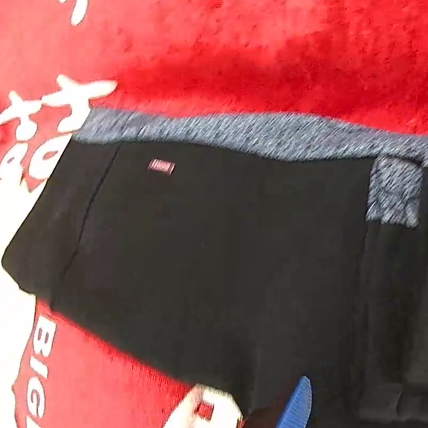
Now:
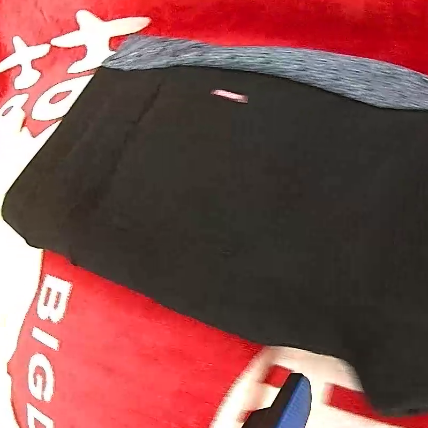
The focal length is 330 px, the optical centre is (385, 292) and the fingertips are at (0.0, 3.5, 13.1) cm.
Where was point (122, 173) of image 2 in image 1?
[87, 235]
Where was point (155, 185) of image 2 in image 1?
[109, 248]
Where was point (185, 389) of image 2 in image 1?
[138, 415]
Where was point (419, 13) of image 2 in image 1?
[324, 56]
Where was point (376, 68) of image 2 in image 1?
[286, 122]
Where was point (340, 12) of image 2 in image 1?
[257, 69]
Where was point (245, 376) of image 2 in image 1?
[179, 408]
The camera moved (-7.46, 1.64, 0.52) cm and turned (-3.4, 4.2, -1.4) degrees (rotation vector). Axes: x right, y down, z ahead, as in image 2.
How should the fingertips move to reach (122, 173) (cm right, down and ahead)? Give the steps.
Match in image 1: (87, 235)
Lens distortion: too large to triangulate
Depth ≈ 14.4 cm
Right of the camera ≈ -16.2 cm
Down from the camera ≈ -7.3 cm
From the fingertips = (right, down, depth) − fingertips = (-16.2, -7.3, 14.4) − (0.0, 3.5, 13.1) = (-16.2, -10.8, 1.3) cm
Between the fingers? no
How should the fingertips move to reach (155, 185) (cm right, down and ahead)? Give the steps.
Match in image 1: (109, 248)
Lens distortion: too large to triangulate
Depth ≈ 14.6 cm
Right of the camera ≈ -13.1 cm
Down from the camera ≈ -6.1 cm
From the fingertips = (right, down, depth) − fingertips = (-13.1, -6.1, 14.6) − (0.0, 3.5, 13.1) = (-13.1, -9.6, 1.5) cm
Between the fingers? no
